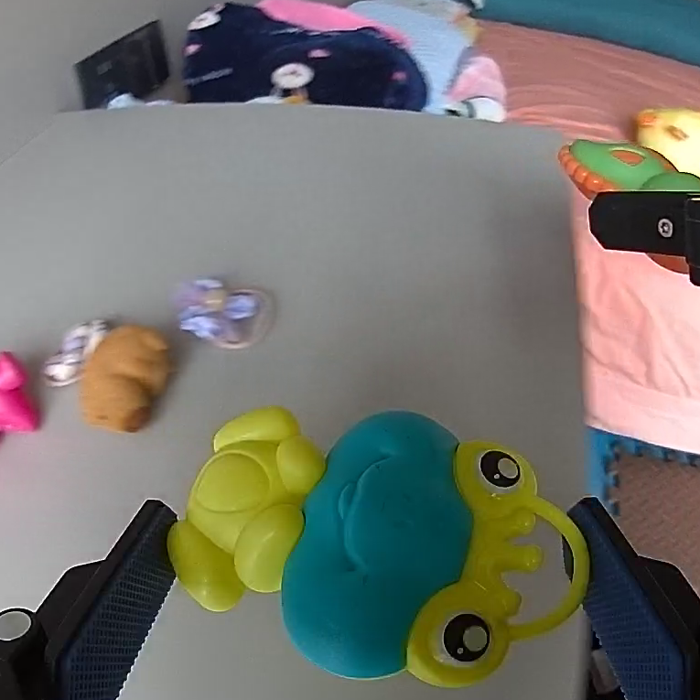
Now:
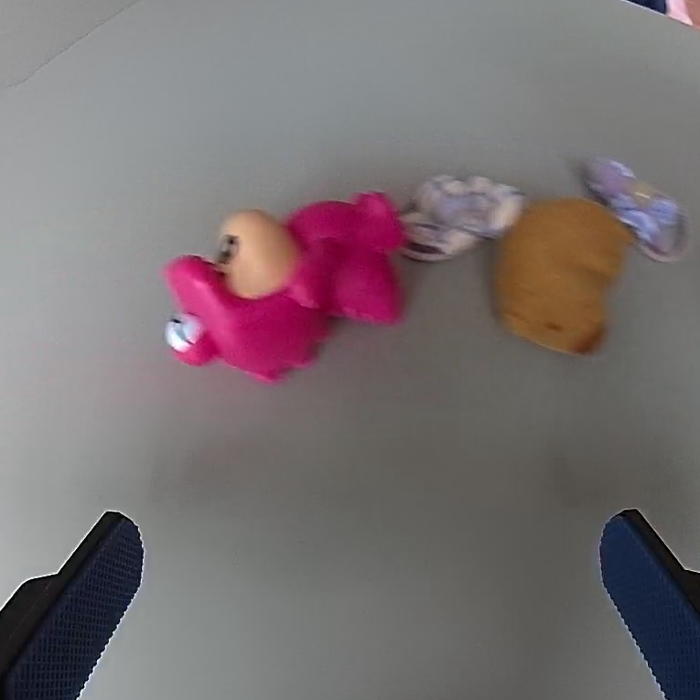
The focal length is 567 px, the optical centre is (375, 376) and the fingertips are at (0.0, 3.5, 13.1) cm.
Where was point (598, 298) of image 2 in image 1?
[133, 392]
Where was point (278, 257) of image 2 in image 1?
out of view
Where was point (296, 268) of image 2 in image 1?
out of view
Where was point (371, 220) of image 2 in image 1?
[0, 371]
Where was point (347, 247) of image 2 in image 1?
out of view
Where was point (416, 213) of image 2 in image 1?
[59, 355]
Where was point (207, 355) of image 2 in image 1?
out of view
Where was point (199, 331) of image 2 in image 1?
out of view
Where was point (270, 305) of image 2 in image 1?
out of view
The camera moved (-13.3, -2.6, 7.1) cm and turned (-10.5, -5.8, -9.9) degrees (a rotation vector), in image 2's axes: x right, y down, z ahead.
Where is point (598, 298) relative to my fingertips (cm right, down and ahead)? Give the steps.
Same point in image 1: (133, 392)
Lens distortion: too large to triangulate
Estimated depth ≈ 14.4 cm
Right of the camera ≈ 6.1 cm
Down from the camera ≈ -2.1 cm
Offset = (right, down, depth) − fingertips = (6.1, -2.1, 14.4) − (0.0, 3.5, 13.1) = (6.1, -5.6, 1.3) cm
Is that point where the fingertips would close? no
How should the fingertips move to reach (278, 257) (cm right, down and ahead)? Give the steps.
Same point in image 1: out of view, so can't triangulate
Estimated depth ≈ 12.8 cm
Right of the camera = (x − centre x) × depth ÷ focal length = (278 − 375) × 12.8 ÷ 567 = -2.2 cm
Down from the camera = (y − centre y) × depth ÷ focal length = (257 − 376) × 12.8 ÷ 567 = -2.7 cm
Offset = (right, down, depth) − fingertips = (-2.2, -2.7, 12.8) − (0.0, 3.5, 13.1) = (-2.2, -6.2, -0.3) cm
Is that point where the fingertips would close? no
